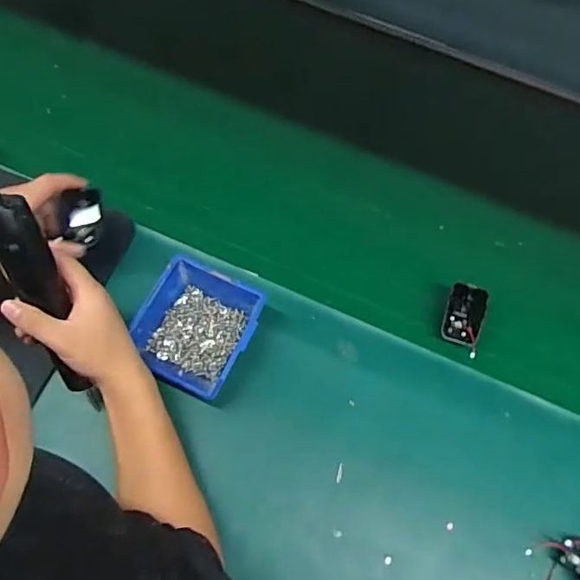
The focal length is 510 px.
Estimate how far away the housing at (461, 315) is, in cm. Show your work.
Edge pixels: (472, 286), (455, 344)
Real size ≈ 7.2 cm
Size in pixels = √((472 - 455)² + (344 - 286)²) = 60 px
Distance = focal length × real size / size in pixels = 510 × 7.2 / 60 = 61.2 cm
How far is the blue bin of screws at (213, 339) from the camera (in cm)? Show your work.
Edge pixels: (222, 275), (164, 380)
Real size ≈ 13.2 cm
Size in pixels = √((222 - 164)² + (380 - 275)²) = 120 px
Distance = focal length × real size / size in pixels = 510 × 13.2 / 120 = 56.1 cm
